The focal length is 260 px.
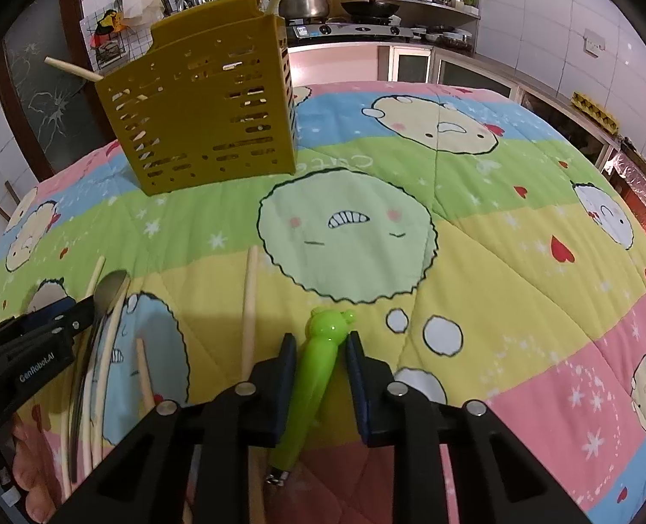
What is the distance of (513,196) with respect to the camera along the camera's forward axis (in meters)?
0.173

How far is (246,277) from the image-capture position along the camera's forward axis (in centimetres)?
14.5

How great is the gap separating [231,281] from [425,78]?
1.649 metres

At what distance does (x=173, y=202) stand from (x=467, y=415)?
0.239m

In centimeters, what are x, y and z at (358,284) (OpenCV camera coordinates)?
(1.9, 1.2, 14.0)

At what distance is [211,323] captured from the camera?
0.427 feet

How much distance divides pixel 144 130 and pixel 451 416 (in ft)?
0.858

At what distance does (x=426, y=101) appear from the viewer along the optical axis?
284 millimetres

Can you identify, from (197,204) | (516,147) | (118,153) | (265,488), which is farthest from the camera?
(118,153)

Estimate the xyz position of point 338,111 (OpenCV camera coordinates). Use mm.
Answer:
(18, -174, 269)

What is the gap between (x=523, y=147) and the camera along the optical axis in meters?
0.222

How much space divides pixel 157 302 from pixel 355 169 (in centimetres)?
17.3

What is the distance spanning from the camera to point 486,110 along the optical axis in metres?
0.281

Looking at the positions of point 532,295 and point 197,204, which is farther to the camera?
point 197,204

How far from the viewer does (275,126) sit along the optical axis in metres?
0.176

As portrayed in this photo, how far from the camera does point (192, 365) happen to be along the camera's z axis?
11.6cm

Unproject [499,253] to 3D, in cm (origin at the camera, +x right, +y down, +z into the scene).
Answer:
(11.6, -0.6, 14.5)

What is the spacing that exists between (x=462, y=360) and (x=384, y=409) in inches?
2.49

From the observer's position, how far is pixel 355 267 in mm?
146

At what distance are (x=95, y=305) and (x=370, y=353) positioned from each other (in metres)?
0.186

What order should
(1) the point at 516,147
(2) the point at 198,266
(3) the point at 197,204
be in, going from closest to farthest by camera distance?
(2) the point at 198,266 → (3) the point at 197,204 → (1) the point at 516,147

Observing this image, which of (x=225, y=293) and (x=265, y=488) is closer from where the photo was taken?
(x=265, y=488)

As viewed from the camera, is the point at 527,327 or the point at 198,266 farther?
the point at 198,266
